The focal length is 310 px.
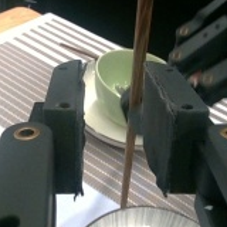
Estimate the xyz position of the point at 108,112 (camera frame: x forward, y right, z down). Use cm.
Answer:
(40.3, -0.7, -0.1)

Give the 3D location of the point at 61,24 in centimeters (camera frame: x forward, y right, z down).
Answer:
(59.9, -10.4, -17.8)

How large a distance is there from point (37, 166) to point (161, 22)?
4.419ft

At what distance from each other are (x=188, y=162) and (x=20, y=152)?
0.141 feet

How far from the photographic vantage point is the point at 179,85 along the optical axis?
3.56 inches

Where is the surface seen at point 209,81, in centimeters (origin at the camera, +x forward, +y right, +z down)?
(17.1, 5.2, -1.8)

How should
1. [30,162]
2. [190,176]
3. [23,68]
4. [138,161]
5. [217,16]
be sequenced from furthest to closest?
[23,68], [138,161], [217,16], [190,176], [30,162]

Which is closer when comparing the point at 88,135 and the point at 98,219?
the point at 98,219

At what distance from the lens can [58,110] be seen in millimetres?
78

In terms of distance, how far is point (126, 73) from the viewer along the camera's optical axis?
1.493ft

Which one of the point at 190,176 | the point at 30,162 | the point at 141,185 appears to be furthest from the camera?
the point at 141,185

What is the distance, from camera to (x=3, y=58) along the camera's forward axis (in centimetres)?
47.1

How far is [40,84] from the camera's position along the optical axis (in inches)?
17.76

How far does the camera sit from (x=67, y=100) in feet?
0.269

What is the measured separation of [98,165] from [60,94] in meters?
0.294

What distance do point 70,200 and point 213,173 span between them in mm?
277

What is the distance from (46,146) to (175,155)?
0.034m

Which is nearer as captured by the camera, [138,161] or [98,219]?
[98,219]

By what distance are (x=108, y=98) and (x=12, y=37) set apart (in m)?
0.254

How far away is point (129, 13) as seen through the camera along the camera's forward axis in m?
1.388

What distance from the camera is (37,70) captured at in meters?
0.473

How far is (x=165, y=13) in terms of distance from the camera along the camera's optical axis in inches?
51.00

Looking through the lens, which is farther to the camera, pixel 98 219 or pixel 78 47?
pixel 78 47
